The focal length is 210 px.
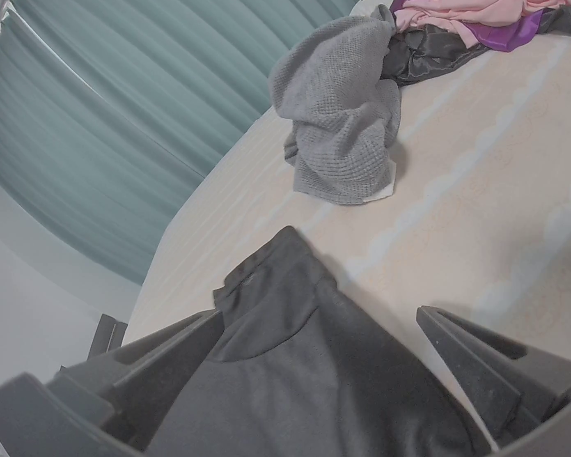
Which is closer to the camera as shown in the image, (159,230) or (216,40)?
(216,40)

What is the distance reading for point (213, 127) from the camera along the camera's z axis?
1.26 m

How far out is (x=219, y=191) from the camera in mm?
621

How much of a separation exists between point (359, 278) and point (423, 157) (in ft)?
0.36

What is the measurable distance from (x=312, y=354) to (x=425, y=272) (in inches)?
3.30

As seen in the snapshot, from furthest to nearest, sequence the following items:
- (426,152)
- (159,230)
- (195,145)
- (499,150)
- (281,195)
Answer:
1. (159,230)
2. (195,145)
3. (281,195)
4. (426,152)
5. (499,150)

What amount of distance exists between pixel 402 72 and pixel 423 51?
3.8cm

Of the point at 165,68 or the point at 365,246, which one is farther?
the point at 165,68

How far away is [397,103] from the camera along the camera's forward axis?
7.64 inches

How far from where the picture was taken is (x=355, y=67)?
0.16 meters

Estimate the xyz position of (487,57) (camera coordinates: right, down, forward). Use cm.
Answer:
(21.4, -18.3, 12.0)

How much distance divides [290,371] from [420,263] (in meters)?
0.11

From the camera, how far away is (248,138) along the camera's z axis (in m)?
0.80

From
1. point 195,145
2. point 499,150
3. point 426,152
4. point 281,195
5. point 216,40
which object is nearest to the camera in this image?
point 499,150

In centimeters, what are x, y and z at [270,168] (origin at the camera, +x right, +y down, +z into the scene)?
(-2.9, -11.0, 38.5)

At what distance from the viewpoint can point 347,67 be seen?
15.7 cm

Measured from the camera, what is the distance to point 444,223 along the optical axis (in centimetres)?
10.8

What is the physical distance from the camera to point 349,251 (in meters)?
0.15

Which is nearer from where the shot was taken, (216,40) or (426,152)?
(426,152)

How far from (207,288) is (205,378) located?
0.467ft

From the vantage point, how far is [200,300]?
1.018 ft

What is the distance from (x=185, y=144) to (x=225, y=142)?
0.28 m

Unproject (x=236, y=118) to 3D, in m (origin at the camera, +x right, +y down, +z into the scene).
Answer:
(-0.326, -0.687, 1.241)
